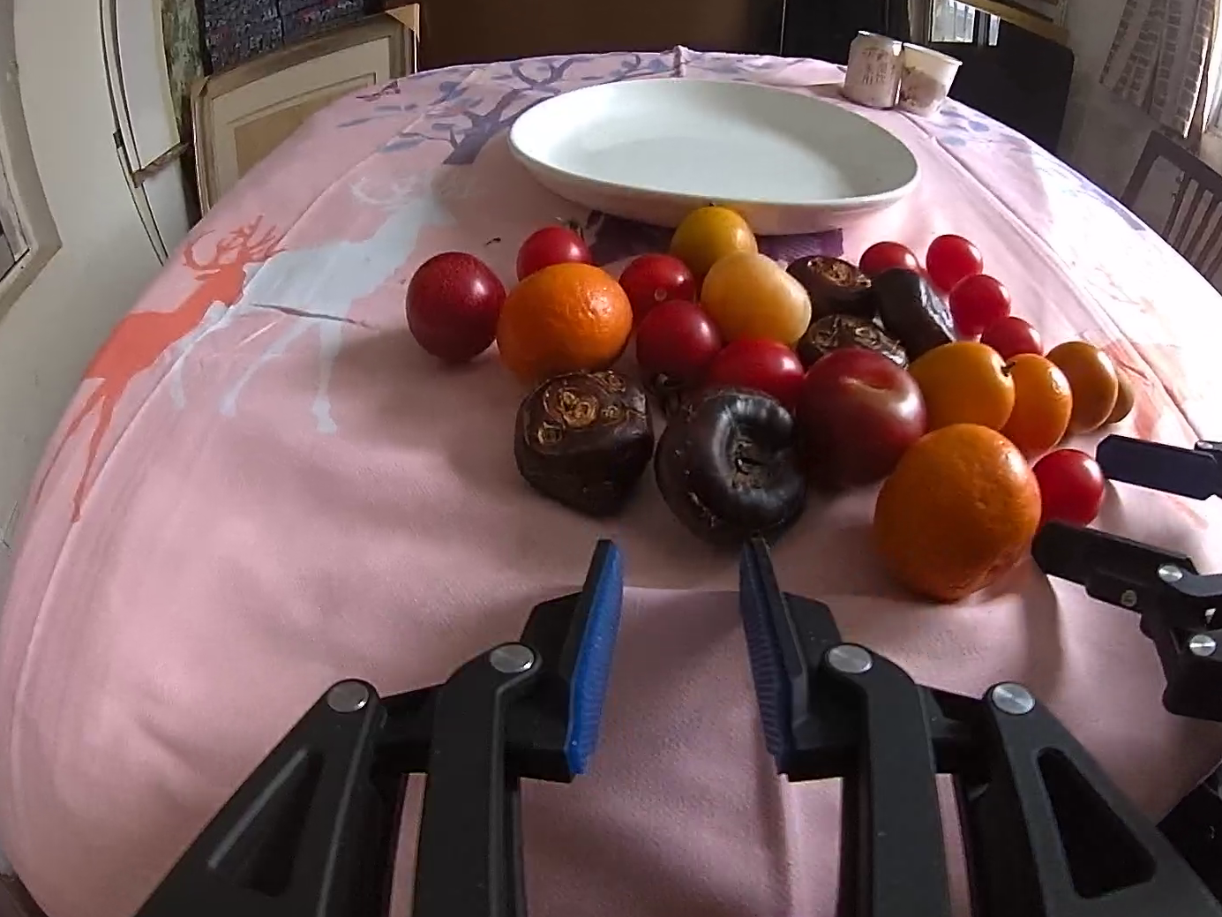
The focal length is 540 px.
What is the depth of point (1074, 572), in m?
0.12
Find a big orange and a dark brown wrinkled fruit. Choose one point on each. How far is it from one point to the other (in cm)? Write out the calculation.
Big orange: pixel (567, 319), depth ≈ 16.3 cm
Dark brown wrinkled fruit: pixel (588, 426), depth ≈ 14.5 cm
Offset in the image plane ≈ 3.5 cm
Depth offset = 16.3 - 14.5 = 1.8 cm
Straight-line distance = √(offset in the image plane² + depth offset²) = √(3.5² + 1.8²) = 3.9 cm
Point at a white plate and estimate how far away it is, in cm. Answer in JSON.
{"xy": [646, 147], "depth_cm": 34.3}
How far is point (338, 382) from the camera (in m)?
0.18
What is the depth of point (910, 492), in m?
0.12
